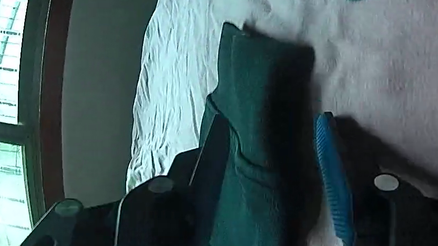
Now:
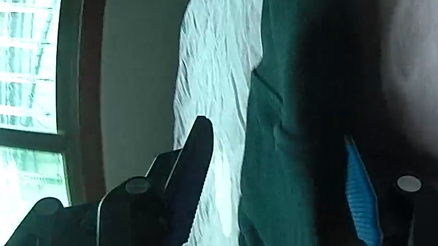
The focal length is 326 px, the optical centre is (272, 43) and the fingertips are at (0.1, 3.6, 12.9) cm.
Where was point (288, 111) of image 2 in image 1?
[247, 140]
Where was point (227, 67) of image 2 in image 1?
[187, 83]
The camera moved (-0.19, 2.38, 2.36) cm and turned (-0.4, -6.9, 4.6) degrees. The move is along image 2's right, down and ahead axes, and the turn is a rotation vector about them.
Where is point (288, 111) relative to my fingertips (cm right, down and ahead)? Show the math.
Same point in image 1: (247, 140)
Lens distortion: too large to triangulate
Estimated depth ≈ 13.5 cm
Right of the camera = (x - centre x) × depth / focal length = (288 - 272) × 13.5 / 326 = 0.7 cm
Down from the camera = (y - centre y) × depth / focal length = (111 - 43) × 13.5 / 326 = 2.8 cm
Offset = (right, down, depth) - fingertips = (0.7, 2.8, 13.5) - (0.1, 3.6, 12.9) = (0.6, -0.8, 0.6) cm
Between the fingers? maybe
